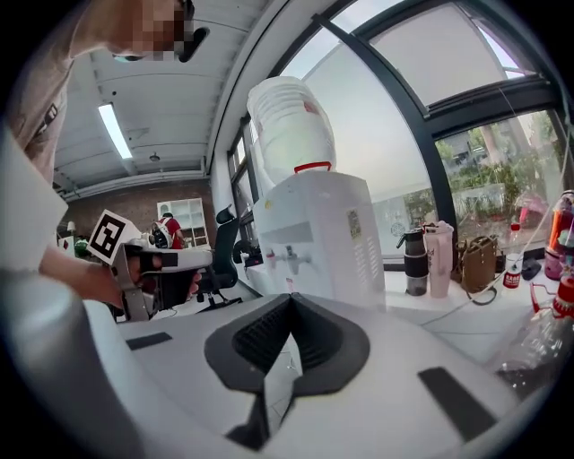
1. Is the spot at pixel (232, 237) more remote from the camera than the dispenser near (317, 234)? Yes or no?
Yes
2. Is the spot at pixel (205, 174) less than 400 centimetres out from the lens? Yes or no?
Yes
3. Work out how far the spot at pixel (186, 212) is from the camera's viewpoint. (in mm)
About 2575 millimetres
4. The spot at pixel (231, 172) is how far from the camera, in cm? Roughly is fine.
About 246 centimetres
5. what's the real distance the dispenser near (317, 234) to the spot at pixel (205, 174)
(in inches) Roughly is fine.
About 144 inches
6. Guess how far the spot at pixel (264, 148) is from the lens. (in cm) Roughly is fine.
About 41 centimetres
